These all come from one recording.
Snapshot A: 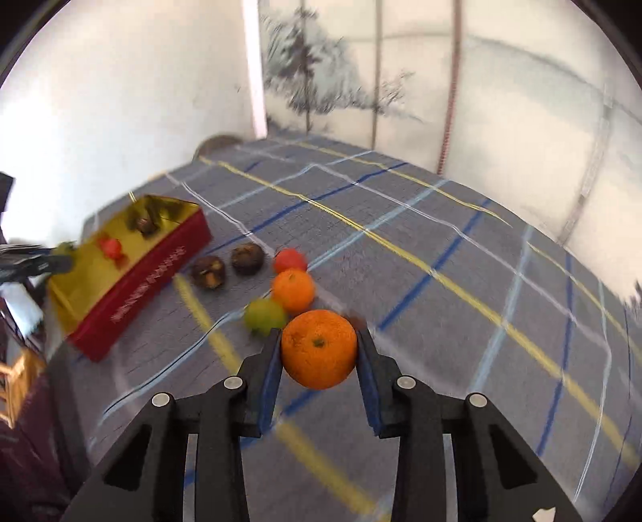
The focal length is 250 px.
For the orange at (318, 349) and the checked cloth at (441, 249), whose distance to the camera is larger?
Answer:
the checked cloth
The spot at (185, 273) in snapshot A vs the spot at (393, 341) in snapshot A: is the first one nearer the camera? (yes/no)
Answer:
no
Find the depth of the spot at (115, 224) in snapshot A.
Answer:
298 mm
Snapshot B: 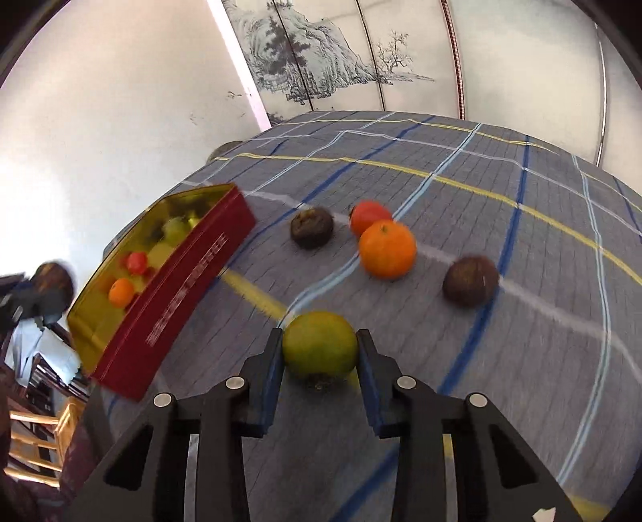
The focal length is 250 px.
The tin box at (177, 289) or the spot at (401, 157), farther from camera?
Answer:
the spot at (401, 157)
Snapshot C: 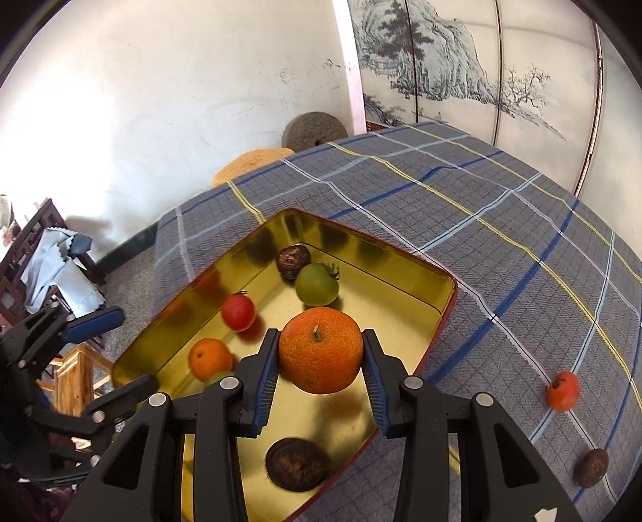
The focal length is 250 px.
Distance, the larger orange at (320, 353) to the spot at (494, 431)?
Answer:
73 mm
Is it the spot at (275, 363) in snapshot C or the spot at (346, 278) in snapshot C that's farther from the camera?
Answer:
the spot at (346, 278) in snapshot C
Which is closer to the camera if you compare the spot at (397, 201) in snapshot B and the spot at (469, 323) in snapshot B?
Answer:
the spot at (469, 323) in snapshot B
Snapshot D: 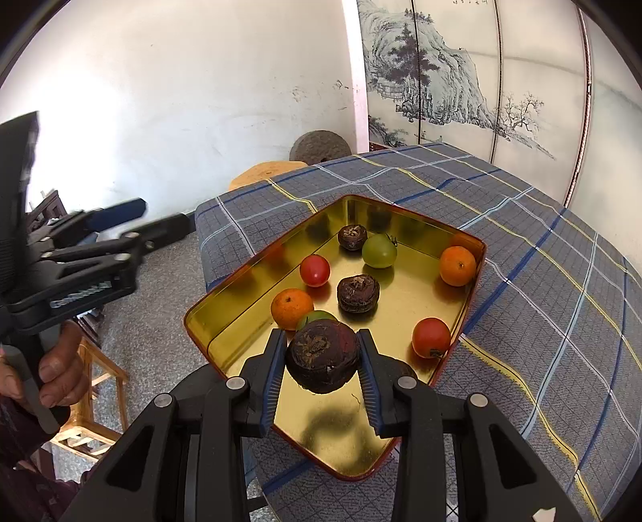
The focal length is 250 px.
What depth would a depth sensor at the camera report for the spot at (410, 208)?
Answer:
348 mm
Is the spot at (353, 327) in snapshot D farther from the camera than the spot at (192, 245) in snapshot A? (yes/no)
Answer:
no
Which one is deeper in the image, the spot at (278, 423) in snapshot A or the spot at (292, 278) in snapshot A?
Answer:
the spot at (292, 278) in snapshot A
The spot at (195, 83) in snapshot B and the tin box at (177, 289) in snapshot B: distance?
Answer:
1778 mm
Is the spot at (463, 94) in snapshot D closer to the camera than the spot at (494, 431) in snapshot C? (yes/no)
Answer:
no
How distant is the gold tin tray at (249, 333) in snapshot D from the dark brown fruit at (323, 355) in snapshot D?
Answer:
138 mm
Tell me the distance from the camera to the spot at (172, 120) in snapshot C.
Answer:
1058 mm
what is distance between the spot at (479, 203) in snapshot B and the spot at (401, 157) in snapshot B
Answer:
137 mm
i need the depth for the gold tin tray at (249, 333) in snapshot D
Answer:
219 mm
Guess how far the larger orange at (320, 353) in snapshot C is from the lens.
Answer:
96 mm
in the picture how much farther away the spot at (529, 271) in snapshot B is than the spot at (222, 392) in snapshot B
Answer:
62 mm
